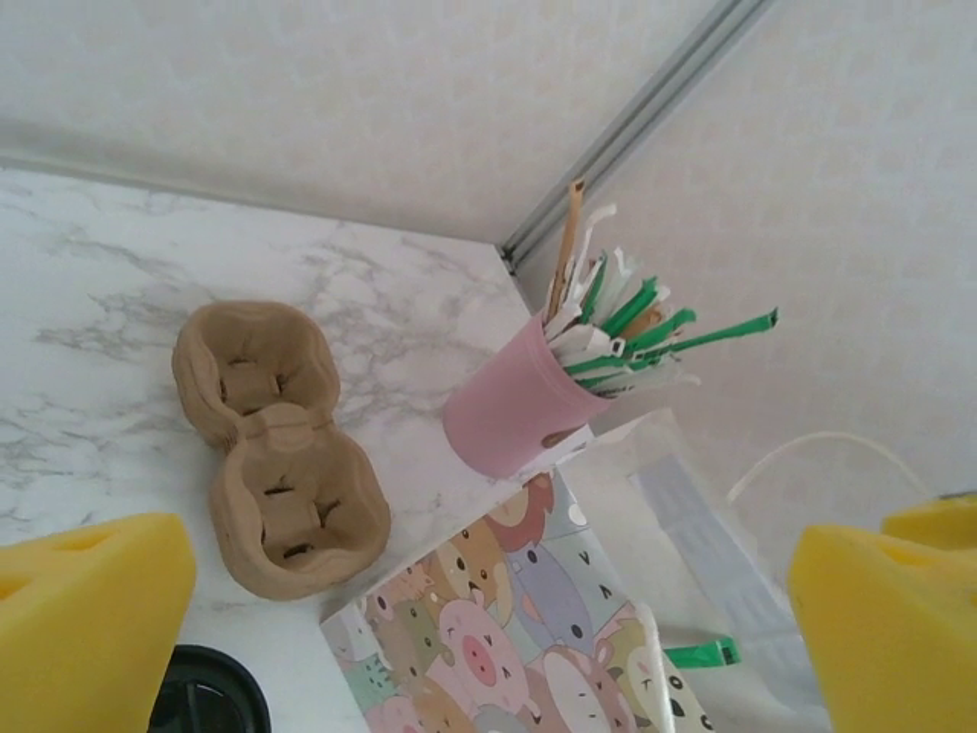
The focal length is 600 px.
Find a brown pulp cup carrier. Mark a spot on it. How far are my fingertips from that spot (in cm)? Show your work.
Where the fingertips would meet: at (492, 550), depth ≈ 9.5 cm
Brown pulp cup carrier: at (299, 512), depth ≈ 42.4 cm
Ahead = object depth - fingertip depth = 42.4 - 9.5 = 32.9 cm
Right of the fingertips ≈ -13.4 cm
Down from the fingertips ≈ 7.6 cm
Distance = √(ahead² + right² + down²) = √(32.9² + (-13.4)² + 7.6²) = 36.3 cm
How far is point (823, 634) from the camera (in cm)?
8.6
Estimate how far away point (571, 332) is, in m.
0.48
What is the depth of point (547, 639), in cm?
27.0
